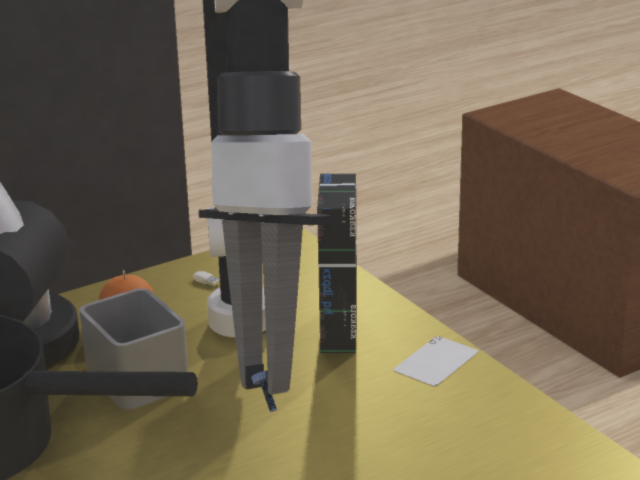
Question: How much farther from the camera is the spot at pixel 390,277 than the bin @ 128,325? In cm, please.
Answer: Approximately 164 cm.

Question: What is the depth value of the card @ 435,360? In cm, please.
Answer: Approximately 141 cm.

Question: how far away is the bolt @ 262,382 from the USB stick @ 206,278
In cm, please.
Answer: Approximately 64 cm.

Question: What's the depth of the bolt @ 262,382 in this frame? In cm, please.
Answer: Approximately 93 cm.

Question: Please determine whether the spot at pixel 363,73 is closer to the camera than the spot at pixel 186,461. (yes/no)
Answer: No.

Question: Find the distance between the spot at pixel 186,461 and the card @ 435,360. In cm, please.
Answer: Approximately 30 cm.

